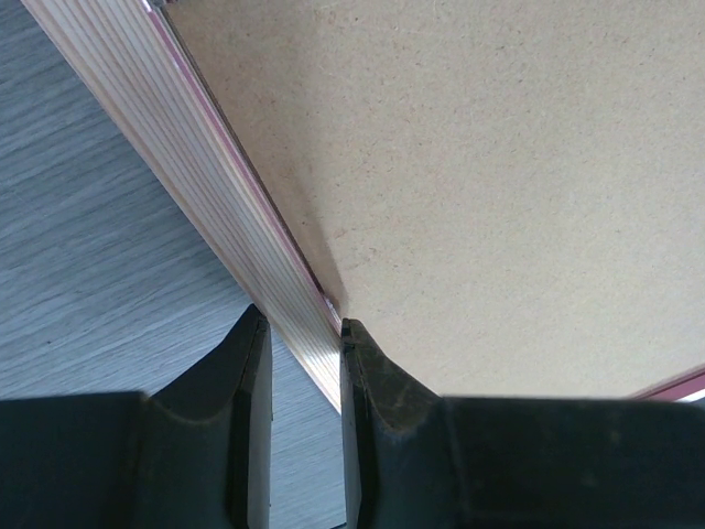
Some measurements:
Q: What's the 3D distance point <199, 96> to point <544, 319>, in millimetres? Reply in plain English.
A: The Euclidean distance from point <199, 96> to point <544, 319> measures 169 millimetres.
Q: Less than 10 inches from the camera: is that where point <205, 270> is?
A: Yes
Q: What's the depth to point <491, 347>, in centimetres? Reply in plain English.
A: From the viewpoint of this photo, point <491, 347> is 21.2 centimetres away.
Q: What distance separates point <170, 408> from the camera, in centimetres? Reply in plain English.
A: From where the picture was taken, point <170, 408> is about 7.3 centimetres away.
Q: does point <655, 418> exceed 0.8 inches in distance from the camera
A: Yes
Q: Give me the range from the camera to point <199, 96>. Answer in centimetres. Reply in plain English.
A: The camera sees point <199, 96> at a depth of 9.8 centimetres.
